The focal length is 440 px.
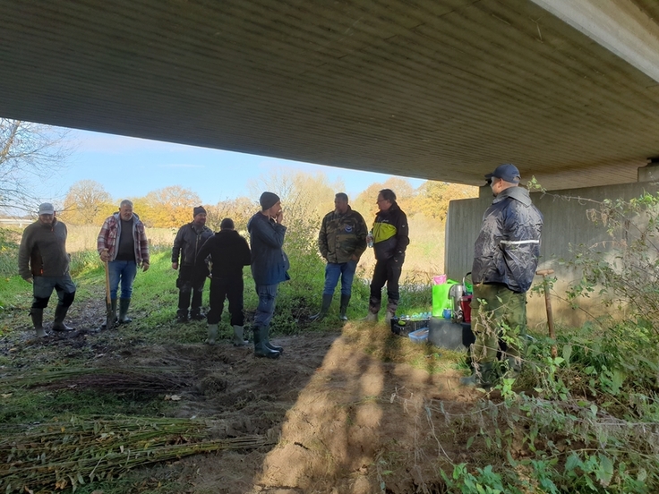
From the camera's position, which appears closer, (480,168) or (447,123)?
(447,123)

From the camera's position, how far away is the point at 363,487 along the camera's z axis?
2.58 m

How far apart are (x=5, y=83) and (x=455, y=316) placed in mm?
5642

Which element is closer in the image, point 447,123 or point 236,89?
point 236,89

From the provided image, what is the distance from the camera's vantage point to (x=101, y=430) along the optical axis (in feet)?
9.99

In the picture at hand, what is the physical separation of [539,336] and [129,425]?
4026mm

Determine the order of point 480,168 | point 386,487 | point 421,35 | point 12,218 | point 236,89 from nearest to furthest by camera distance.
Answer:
point 386,487
point 421,35
point 236,89
point 480,168
point 12,218

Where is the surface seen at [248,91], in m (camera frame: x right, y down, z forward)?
(-0.94, -1.80, 5.04)

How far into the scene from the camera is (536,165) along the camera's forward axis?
1001cm

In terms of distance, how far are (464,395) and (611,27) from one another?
3.47 m

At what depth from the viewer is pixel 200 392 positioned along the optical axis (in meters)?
4.43

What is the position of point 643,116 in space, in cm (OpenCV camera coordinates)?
(436, -181, 605)

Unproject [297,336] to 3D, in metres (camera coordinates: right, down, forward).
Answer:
(-0.50, 1.41, 6.81)

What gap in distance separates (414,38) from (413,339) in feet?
12.1

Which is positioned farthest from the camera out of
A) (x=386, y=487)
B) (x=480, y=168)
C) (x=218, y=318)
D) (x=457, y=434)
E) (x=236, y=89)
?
(x=480, y=168)

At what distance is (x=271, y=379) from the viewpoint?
4648 mm

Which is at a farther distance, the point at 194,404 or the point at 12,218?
the point at 12,218

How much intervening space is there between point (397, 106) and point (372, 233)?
2.00 meters

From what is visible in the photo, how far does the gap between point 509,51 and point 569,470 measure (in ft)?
11.2

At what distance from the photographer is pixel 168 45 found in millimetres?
3725

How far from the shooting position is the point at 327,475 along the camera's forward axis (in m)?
2.87

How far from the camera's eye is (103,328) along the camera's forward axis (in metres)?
7.26

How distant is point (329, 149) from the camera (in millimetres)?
8438
